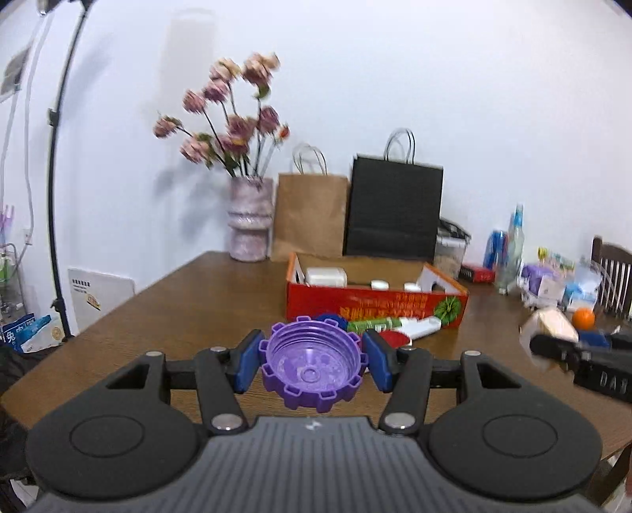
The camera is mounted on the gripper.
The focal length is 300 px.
- the purple toothed cap at (x=312, y=364) camera distance: 13.6 cm
- farther object (the brown paper bag at (x=309, y=215) | the brown bench at (x=178, y=315)): the brown paper bag
- camera proximity the white charger block at (x=326, y=276) vs the black paper bag at (x=395, y=208): the white charger block
- measured distance the black paper bag at (x=395, y=208) to the white charger block at (x=326, y=276): 30.4 cm
- the red cardboard box at (x=375, y=304) camera distance: 48.7 cm
- camera-to-white tube at (x=423, y=327) distance: 46.2 cm
